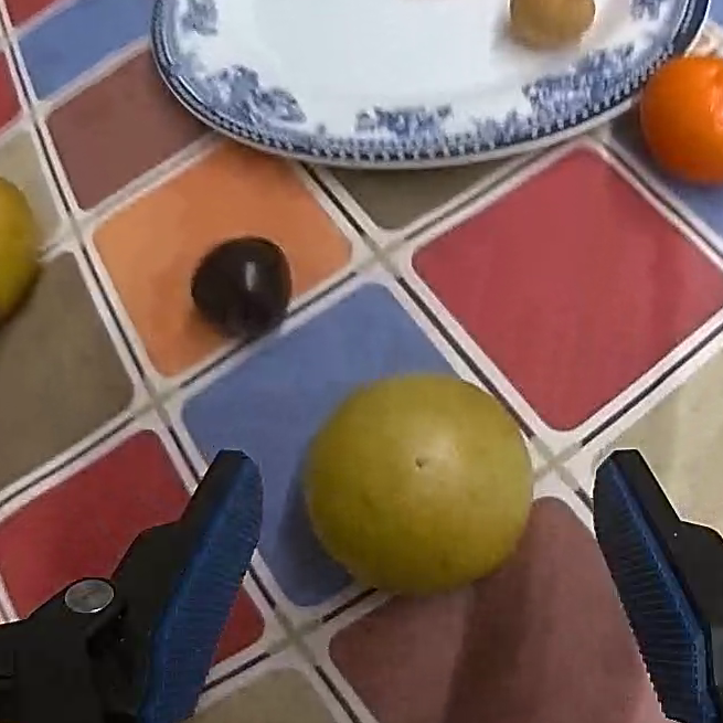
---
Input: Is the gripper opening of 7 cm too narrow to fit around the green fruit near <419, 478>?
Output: No.
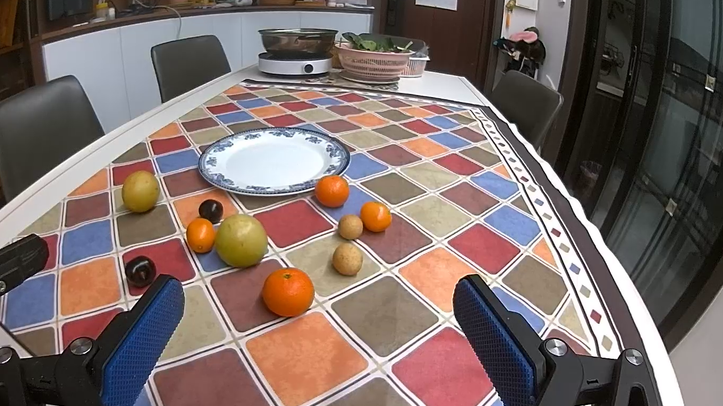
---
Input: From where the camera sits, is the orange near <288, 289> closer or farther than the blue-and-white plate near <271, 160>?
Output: Closer.
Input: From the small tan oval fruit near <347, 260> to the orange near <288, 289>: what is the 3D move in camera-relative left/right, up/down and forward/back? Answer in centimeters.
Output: Left 4.7 cm, down 1.2 cm, back 4.4 cm.
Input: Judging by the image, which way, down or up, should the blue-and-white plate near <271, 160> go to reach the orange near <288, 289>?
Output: Down.
